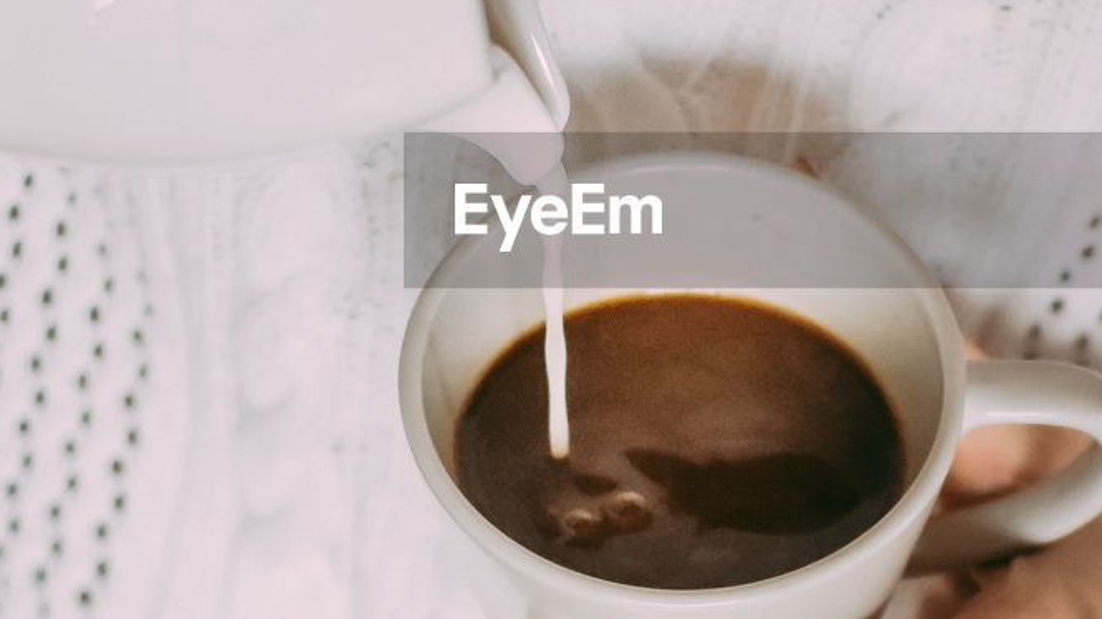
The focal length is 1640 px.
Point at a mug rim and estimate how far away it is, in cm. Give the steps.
Position in the image: (695, 596)
Edge pixels: (406, 444), (962, 371)
Span in pixels = √((962 − 406)² + (444 − 371)²) = 561 px
Actual span ≈ 8.5 cm
Depth = focal length × actual span / span in pixels = 1640 × 8.5 / 561 = 24.8 cm
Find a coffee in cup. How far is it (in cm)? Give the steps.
Position in the image: (682, 446)
Edge pixels: (457, 449), (897, 441)
Span in pixels = √((897 − 457)² + (449 − 441)²) = 440 px
Actual span ≈ 8.1 cm
Depth = focal length × actual span / span in pixels = 1640 × 8.1 / 440 = 30.2 cm
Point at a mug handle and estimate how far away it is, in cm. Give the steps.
Position in the image: (1046, 494)
Edge pixels: (945, 570), (1097, 373)
Span in pixels = √((1097 − 945)² + (570 − 373)²) = 249 px
Actual span ≈ 4.2 cm
Depth = focal length × actual span / span in pixels = 1640 × 4.2 / 249 = 27.7 cm
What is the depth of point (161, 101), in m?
0.182
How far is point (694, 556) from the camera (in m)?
0.285
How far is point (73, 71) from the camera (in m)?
0.179
